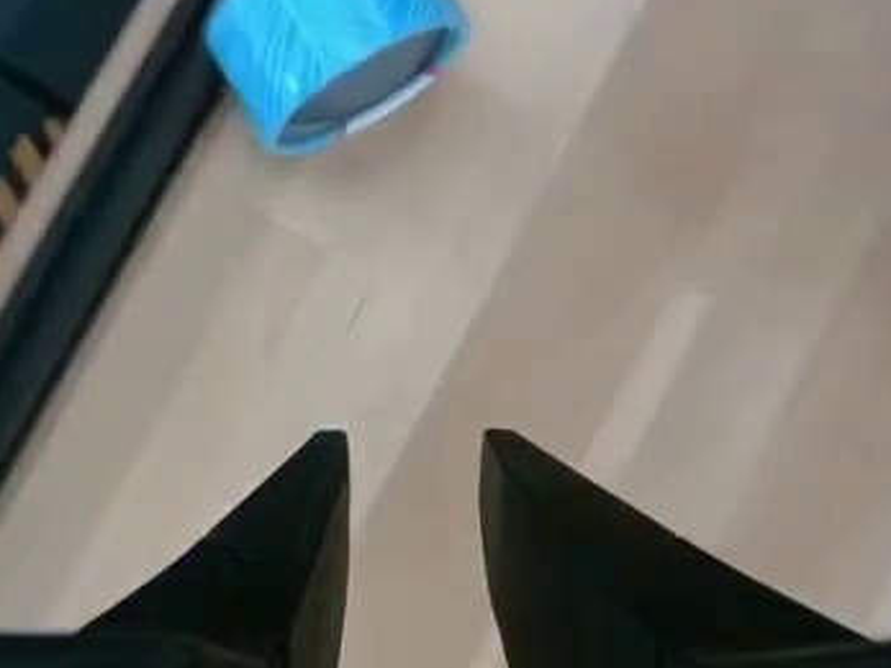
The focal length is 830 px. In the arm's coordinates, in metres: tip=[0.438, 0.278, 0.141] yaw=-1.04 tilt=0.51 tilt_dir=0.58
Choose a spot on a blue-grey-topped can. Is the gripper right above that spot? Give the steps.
Blue-grey-topped can: at (335, 24)
Going straight down, the gripper lands at: (384, 457)
Gap right in the image ~ -0.013 m
Gap up in the image ~ 0.099 m
Image right, in the arm's axes = (cos(yaw), sin(yaw)) = (cos(-1.04), sin(-1.04)) = (0.506, -0.862)
Image up, in the arm's axes = (-sin(yaw), cos(yaw)) = (0.862, 0.506)
Move = gap right * image right + gap up * image up = -0.013 * (0.506, -0.862) + 0.099 * (0.862, 0.506) = (0.079, 0.061) m
Goal = tip + move = (0.438, 0.278) + (0.079, 0.061) = (0.517, 0.339) m
Distance to move = sqrt(0.079**2 + 0.061**2) = 0.100 m
Lined up (within 0.02 m)? 0.100 >= 0.02, so no
